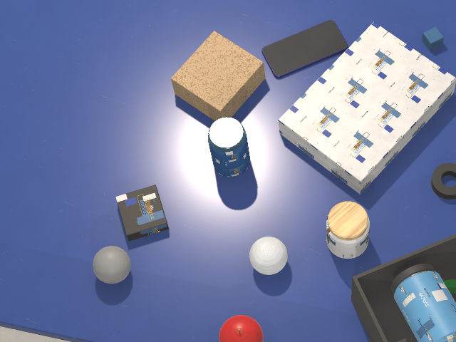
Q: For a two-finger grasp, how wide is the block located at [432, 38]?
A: 0.04m
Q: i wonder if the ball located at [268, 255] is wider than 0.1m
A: no
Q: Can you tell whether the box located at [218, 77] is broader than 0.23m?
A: no
